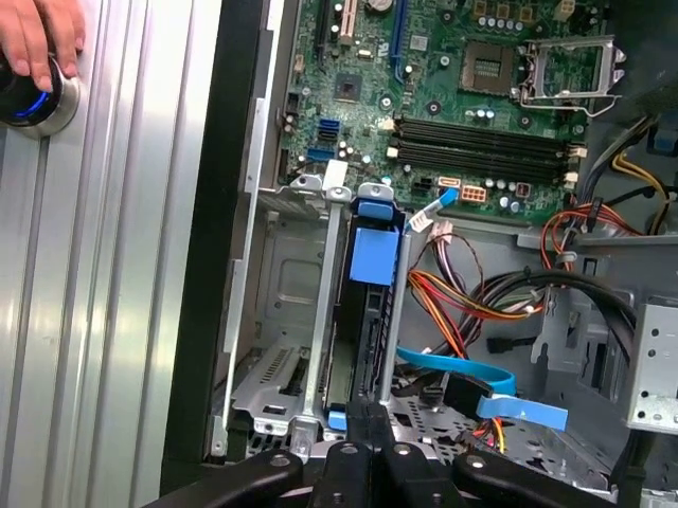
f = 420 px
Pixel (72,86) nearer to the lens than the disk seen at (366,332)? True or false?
false
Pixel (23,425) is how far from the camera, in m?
0.374m
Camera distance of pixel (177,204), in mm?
369mm
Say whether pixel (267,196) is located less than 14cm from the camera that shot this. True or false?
false
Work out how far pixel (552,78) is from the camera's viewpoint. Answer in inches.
13.4in
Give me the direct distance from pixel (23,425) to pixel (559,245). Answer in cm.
49.1cm
